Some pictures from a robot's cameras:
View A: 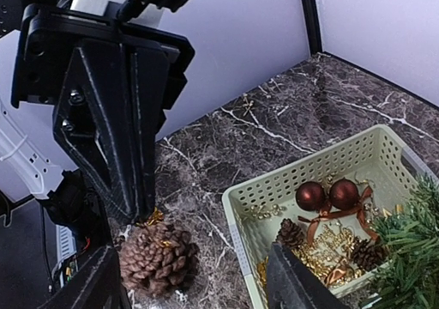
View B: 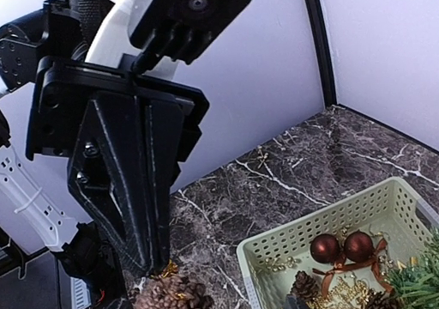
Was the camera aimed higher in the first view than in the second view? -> No
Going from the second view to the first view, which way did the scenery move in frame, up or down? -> Up
